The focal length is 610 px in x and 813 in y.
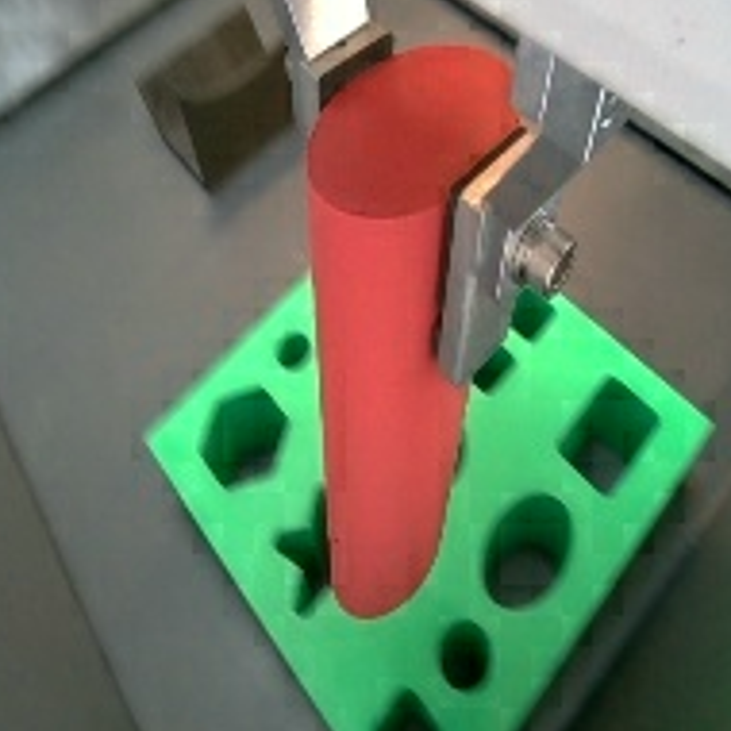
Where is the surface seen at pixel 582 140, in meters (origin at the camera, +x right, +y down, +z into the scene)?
(0.039, -0.030, 0.108)

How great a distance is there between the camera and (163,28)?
643mm

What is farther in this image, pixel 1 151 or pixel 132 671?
pixel 1 151

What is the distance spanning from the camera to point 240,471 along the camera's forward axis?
1.300 ft

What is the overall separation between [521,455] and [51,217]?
43.4cm

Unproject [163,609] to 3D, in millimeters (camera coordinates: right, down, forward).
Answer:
(-123, 112, 360)

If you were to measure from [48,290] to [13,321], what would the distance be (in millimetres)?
32

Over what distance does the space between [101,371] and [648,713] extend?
0.389 meters

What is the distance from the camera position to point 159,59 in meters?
0.618

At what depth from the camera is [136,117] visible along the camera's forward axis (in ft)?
1.904

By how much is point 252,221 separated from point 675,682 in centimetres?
38.7

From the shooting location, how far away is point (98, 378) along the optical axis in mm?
444

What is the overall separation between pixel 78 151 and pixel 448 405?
0.520 metres

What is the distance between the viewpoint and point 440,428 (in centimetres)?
16.9

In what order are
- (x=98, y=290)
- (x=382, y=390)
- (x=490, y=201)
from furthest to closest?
1. (x=98, y=290)
2. (x=382, y=390)
3. (x=490, y=201)

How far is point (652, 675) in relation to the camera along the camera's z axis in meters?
0.274

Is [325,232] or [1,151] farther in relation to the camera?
[1,151]

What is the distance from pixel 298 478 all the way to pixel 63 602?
0.157 m

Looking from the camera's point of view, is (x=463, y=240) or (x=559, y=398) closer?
(x=463, y=240)

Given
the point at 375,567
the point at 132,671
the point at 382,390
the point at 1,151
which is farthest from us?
the point at 1,151

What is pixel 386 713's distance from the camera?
0.920 ft

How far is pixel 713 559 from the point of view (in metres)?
0.308

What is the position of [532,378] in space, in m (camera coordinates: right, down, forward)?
(0.097, 0.006, 0.349)
